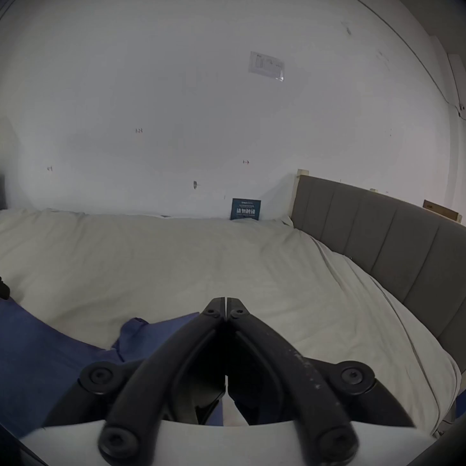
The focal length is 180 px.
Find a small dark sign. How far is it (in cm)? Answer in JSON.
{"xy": [243, 209], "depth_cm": 108.8}
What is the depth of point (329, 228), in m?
0.706
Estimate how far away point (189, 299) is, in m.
0.392
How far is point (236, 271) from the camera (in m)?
0.523
